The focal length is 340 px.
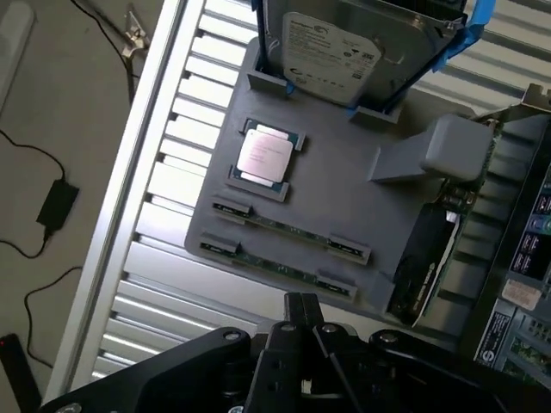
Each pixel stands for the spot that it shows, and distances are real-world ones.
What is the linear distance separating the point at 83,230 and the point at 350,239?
4.323 feet

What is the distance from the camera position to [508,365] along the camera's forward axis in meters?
0.286

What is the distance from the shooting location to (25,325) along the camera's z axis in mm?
1380

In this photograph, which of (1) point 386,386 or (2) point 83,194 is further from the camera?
(2) point 83,194

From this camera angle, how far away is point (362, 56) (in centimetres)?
20.4

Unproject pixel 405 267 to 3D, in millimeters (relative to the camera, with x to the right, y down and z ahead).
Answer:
(105, 46, 271)

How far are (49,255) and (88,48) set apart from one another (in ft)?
2.722

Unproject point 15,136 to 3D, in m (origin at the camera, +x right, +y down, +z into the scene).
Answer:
(-1.014, -0.291, 1.312)

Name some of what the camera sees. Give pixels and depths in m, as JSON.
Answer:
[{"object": "hard drive", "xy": [331, 51], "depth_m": 0.211}]

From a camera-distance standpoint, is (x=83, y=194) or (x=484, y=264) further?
(x=83, y=194)

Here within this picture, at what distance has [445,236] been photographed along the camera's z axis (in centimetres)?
23.6

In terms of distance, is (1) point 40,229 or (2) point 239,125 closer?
(2) point 239,125

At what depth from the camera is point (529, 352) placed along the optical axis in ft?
0.883

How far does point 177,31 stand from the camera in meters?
0.319

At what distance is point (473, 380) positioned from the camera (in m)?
0.081

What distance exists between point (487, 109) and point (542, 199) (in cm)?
9.3

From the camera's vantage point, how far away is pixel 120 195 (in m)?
0.325

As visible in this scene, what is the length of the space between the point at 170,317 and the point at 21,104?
141.2 centimetres
